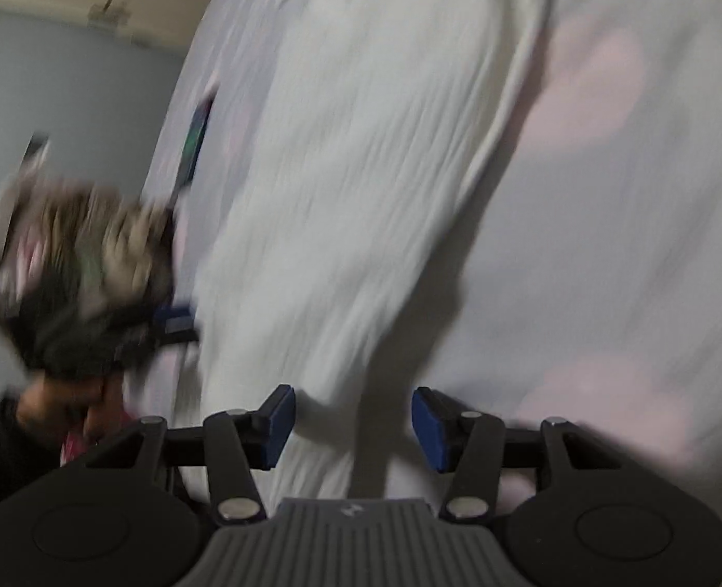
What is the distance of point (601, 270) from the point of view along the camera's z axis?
103mm

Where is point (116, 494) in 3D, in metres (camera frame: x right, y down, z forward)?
(-0.041, 0.034, 0.050)

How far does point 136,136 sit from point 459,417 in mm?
2221

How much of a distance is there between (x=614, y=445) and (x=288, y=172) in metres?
0.22

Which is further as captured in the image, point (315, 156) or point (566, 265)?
point (315, 156)

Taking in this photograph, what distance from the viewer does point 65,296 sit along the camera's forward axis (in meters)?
0.31

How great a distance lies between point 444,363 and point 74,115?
2.24 m

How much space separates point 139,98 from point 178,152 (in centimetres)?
167.3

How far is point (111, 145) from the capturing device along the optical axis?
1.62 metres

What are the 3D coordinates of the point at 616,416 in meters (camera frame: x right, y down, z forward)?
(0.075, 0.035, 0.092)

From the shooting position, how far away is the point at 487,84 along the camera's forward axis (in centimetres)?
13.8

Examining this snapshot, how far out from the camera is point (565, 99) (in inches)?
4.60

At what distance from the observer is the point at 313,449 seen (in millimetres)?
166

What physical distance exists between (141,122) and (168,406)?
1.96 m

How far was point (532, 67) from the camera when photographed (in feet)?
0.42

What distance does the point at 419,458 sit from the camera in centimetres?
14.2

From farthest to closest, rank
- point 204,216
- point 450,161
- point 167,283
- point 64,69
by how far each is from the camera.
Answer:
point 64,69 → point 167,283 → point 204,216 → point 450,161

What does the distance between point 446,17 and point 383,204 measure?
10.7 cm

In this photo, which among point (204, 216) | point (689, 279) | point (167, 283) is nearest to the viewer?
point (689, 279)

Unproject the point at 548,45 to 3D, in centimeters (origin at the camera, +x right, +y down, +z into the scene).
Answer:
(7.7, -10.2, 12.3)

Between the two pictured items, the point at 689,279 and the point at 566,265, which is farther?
the point at 566,265

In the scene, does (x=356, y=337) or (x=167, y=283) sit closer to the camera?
(x=356, y=337)

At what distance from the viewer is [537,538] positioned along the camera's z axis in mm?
44
